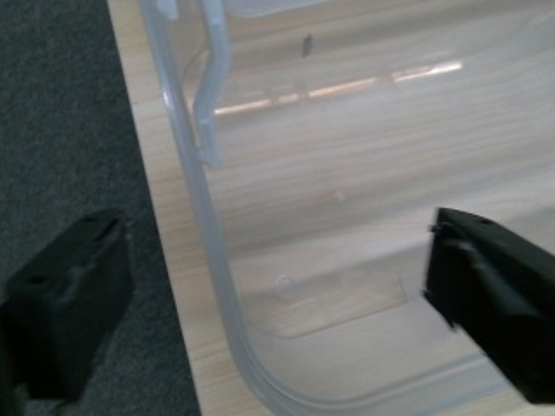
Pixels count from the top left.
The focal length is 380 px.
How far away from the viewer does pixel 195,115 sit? Pixel 195,115 sits about 217 mm away.
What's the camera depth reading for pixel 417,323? 218 mm or so.
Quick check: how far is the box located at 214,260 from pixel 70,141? 802 mm
